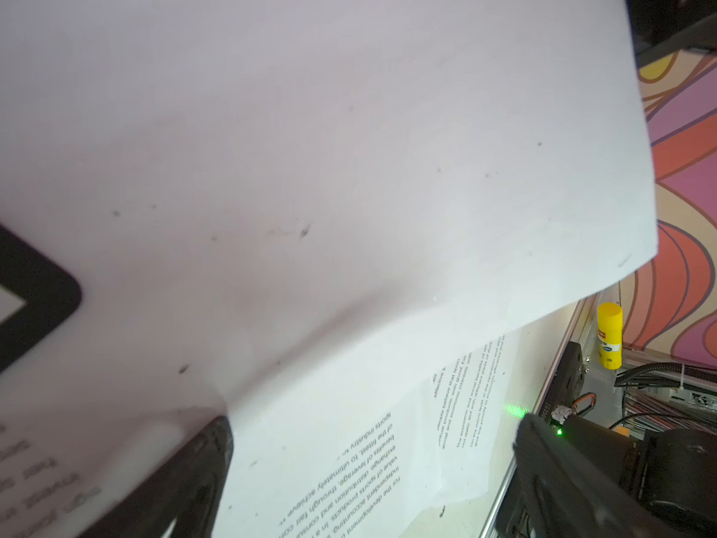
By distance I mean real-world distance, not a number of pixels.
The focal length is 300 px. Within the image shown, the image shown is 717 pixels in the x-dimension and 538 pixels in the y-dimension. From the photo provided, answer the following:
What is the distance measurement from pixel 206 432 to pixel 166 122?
7.9 centimetres

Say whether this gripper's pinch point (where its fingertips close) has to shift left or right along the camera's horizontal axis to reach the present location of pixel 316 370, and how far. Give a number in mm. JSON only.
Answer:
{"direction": "left", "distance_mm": 19}

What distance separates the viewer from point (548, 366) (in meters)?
0.293

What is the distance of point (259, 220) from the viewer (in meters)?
0.094

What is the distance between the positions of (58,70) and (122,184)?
0.023m

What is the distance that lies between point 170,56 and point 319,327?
0.285 feet

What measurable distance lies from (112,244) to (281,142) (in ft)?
0.163

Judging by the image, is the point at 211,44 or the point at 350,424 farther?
the point at 350,424

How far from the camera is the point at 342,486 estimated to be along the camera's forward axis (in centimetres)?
13.6

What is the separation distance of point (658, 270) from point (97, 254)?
61.1 centimetres

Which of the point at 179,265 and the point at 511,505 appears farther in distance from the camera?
the point at 511,505

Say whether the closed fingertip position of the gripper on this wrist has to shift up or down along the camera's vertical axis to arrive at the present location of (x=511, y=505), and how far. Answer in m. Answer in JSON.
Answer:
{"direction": "down", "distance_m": 0.137}

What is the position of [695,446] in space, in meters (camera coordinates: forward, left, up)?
(0.210, -0.246, -0.121)

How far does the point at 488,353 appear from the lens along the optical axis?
204 mm

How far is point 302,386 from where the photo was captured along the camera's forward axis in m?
0.115

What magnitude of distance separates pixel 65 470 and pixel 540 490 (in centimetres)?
11.8

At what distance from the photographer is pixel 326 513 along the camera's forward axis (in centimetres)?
13.2

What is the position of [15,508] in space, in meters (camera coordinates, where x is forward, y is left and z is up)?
(0.072, 0.077, -0.051)

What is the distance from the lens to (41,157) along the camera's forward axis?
0.066 metres

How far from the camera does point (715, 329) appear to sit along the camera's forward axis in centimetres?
41.8

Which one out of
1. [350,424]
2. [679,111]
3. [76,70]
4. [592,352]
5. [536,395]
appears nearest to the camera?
[76,70]

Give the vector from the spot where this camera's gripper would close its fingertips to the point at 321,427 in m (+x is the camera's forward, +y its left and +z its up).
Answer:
(0.029, 0.018, -0.011)

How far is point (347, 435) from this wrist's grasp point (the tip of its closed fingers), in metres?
0.044

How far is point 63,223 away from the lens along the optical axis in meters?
0.070

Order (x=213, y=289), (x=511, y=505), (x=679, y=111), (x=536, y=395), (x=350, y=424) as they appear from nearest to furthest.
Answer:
(x=213, y=289)
(x=350, y=424)
(x=511, y=505)
(x=536, y=395)
(x=679, y=111)

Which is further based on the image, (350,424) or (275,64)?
(350,424)

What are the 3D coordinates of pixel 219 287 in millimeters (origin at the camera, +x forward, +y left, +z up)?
(92, 42, -5)
